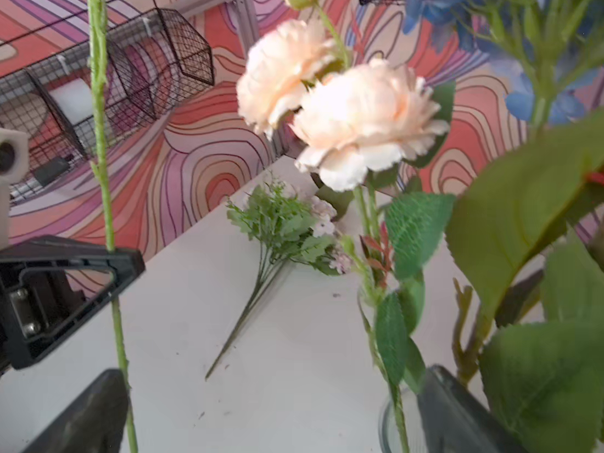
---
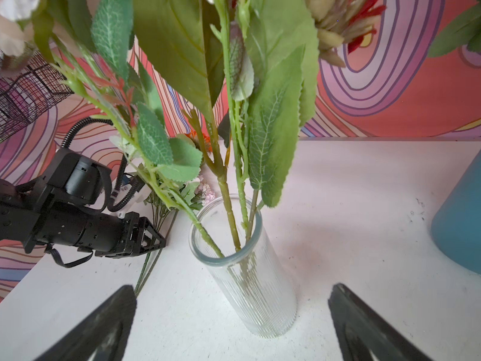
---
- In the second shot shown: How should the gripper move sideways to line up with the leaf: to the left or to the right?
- Left.
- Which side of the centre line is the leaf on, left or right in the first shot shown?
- Right.
